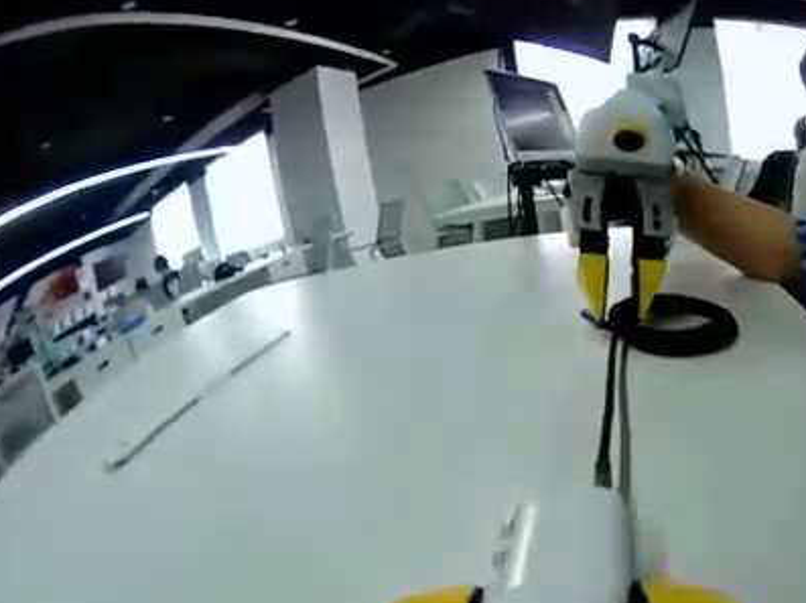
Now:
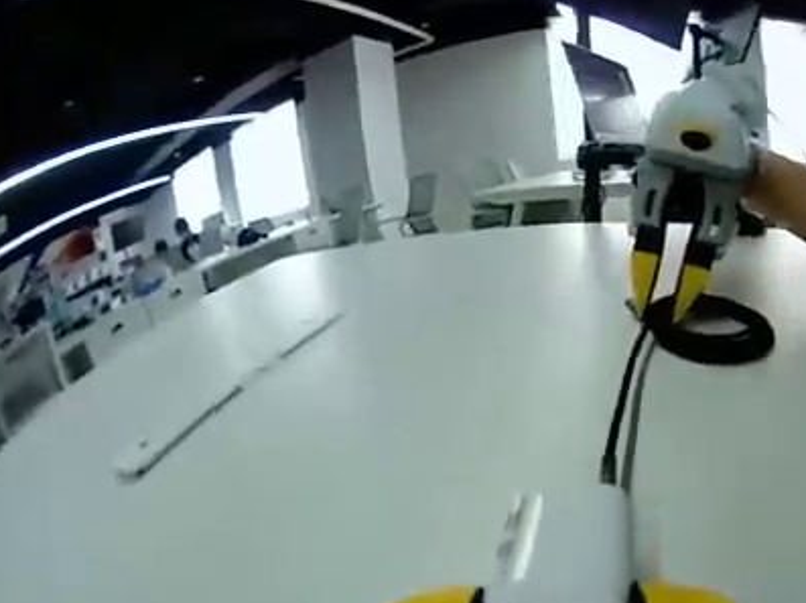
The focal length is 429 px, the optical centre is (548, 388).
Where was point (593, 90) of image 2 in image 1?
[519, 112]
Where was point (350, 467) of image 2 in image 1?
[256, 438]
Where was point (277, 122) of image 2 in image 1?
[249, 155]
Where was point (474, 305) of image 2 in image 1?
[379, 319]
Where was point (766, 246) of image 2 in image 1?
hidden
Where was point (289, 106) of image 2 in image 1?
[260, 138]
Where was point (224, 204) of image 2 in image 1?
[202, 238]
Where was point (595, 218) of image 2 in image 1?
[533, 231]
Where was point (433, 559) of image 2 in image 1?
[284, 483]
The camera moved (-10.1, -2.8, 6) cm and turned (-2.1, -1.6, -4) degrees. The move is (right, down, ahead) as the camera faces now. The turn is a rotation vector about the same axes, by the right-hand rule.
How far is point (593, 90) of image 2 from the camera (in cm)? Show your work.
Match in image 1: (519, 112)
Lens distortion: too large to triangulate
Depth by eye ≈ 75.3 cm
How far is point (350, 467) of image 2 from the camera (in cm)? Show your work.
Match in image 1: (256, 438)
Lens distortion: too large to triangulate
Depth by eye ≈ 19.6 cm
